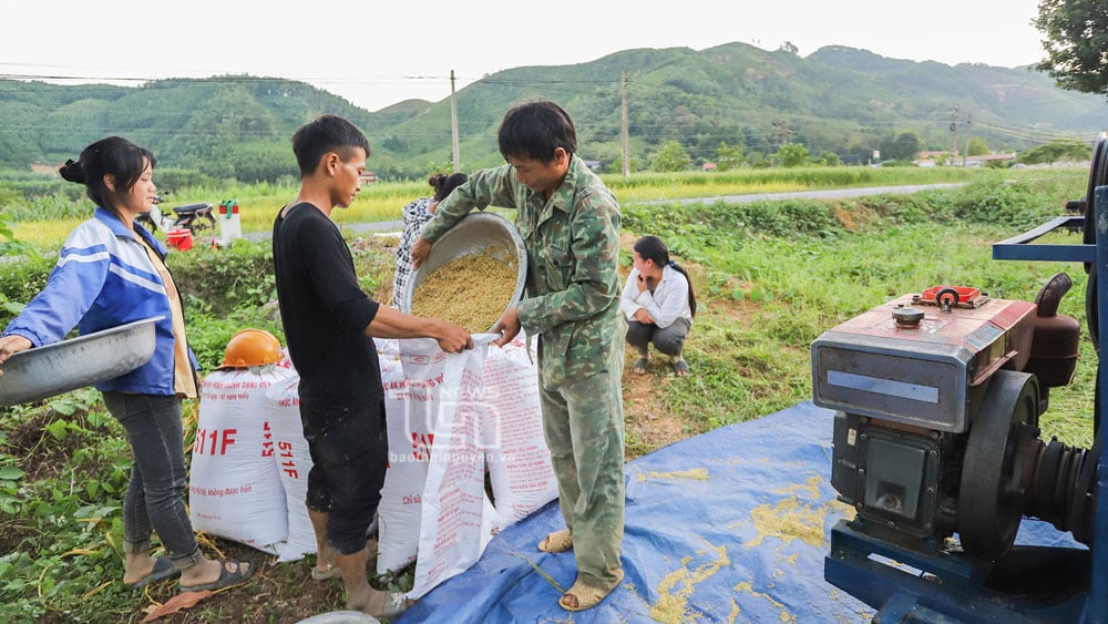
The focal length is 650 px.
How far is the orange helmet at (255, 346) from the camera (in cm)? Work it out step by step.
Edges: (223, 356), (283, 352)
Physical span ≈ 25.1 cm
Apparent span = √((283 − 223)² + (356 − 352)²) = 60 px
Distance from the camera = focal length × physical span ÷ apparent span = 650 × 25.1 ÷ 60 = 271.9 cm
